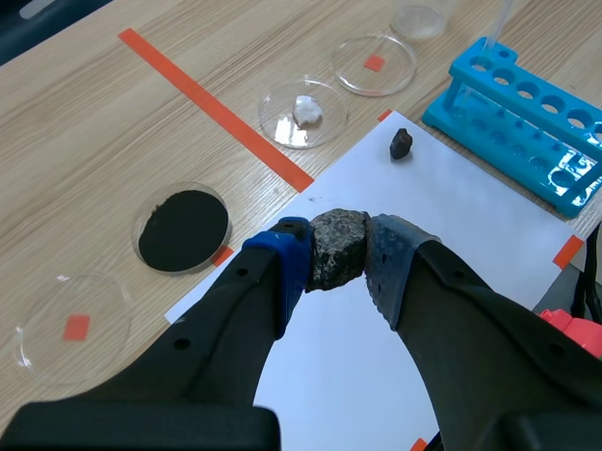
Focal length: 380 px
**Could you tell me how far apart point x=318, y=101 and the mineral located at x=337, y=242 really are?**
29.3 centimetres

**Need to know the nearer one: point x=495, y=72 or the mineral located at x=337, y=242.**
the mineral located at x=337, y=242

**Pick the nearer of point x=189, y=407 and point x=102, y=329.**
point x=189, y=407

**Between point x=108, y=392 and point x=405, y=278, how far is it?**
8.4 centimetres

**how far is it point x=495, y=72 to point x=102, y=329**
38.1 centimetres

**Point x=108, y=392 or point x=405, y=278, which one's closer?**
point x=108, y=392

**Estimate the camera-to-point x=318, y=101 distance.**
39.7 centimetres

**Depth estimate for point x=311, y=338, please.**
29.0 centimetres

